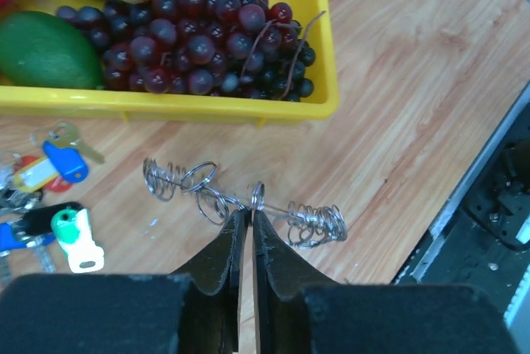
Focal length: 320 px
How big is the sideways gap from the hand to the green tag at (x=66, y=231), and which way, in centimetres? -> 15.0 centimetres to the left, roughly.
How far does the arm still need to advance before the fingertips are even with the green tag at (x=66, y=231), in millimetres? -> The green tag at (x=66, y=231) is 49 millimetres ahead.
